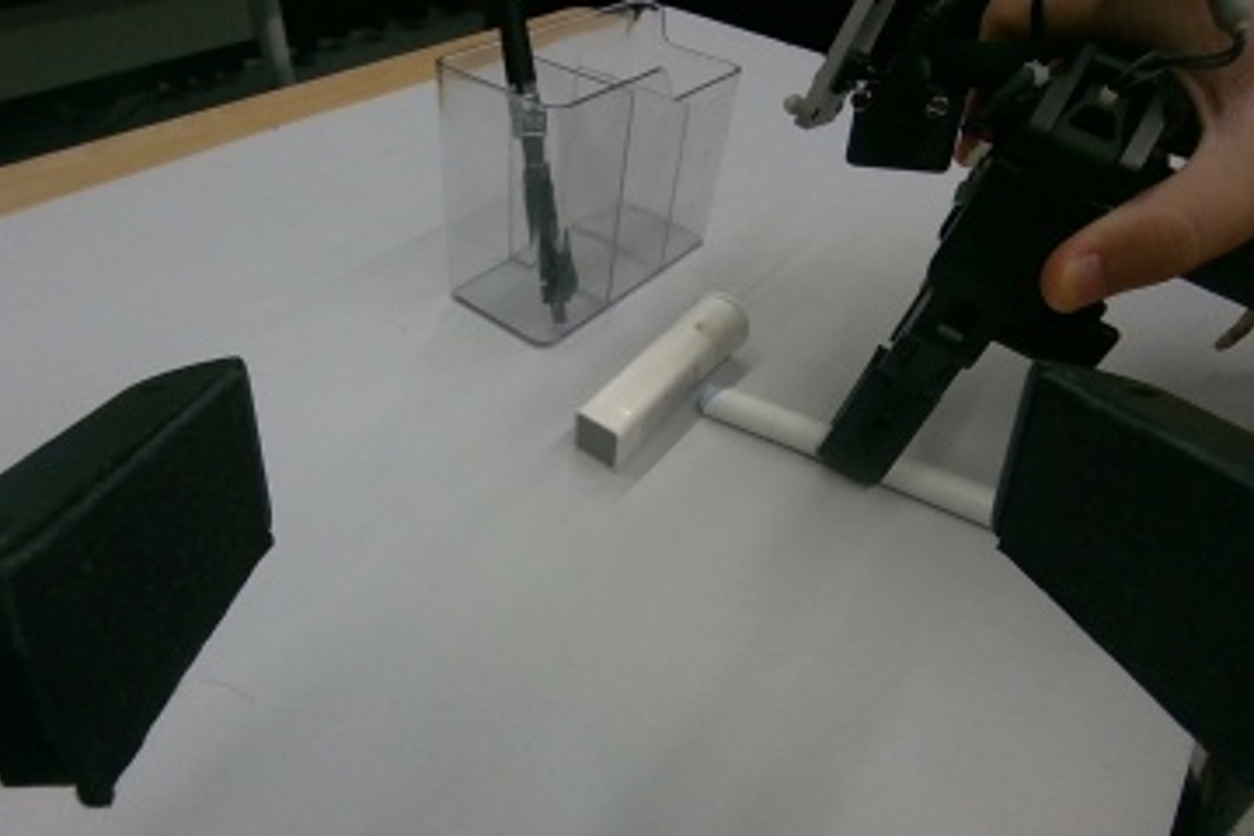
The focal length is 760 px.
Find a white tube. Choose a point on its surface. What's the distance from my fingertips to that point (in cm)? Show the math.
Where the fingertips would meet: pixel (642, 431), depth ≈ 11.2 cm
White tube: pixel (628, 409), depth ≈ 26.2 cm
Forward = object depth - fingertip depth = 26.2 - 11.2 = 15.0 cm
Right of the fingertips ≈ 0.9 cm
Down from the fingertips ≈ -0.5 cm
Total distance = sqrt(forward^2 + right^2 + down^2) = sqrt(15.0^2 + 0.9^2 + (-0.5)^2) = 15.0 cm
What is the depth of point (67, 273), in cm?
33.6
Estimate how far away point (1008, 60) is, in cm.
19.6
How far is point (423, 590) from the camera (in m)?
0.228
